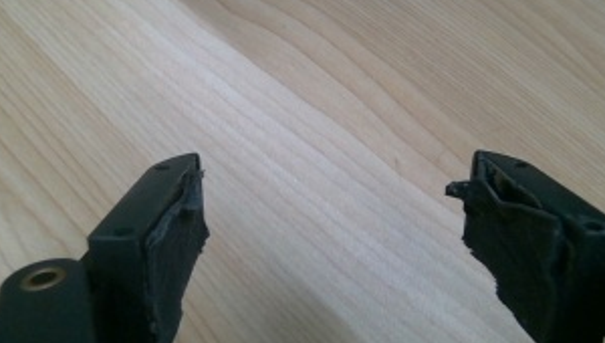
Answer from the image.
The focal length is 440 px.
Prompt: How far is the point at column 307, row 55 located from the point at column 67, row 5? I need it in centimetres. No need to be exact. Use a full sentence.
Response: The straight-line distance between the point at column 307, row 55 and the point at column 67, row 5 is 10cm.

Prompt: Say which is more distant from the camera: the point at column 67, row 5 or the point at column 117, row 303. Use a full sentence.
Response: Given the point at column 67, row 5 and the point at column 117, row 303, the farther one from the lens is the point at column 67, row 5.

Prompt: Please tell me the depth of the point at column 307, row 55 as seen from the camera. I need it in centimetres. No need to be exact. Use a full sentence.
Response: The distance from the camera to the point at column 307, row 55 is 18cm.

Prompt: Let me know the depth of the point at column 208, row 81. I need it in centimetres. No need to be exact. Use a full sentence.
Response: The point at column 208, row 81 has a depth from the camera of 17cm.

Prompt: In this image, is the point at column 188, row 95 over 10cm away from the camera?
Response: Yes

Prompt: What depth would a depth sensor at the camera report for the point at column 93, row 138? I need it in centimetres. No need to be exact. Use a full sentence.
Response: Seen from the camera, the point at column 93, row 138 lies at a depth of 15cm.

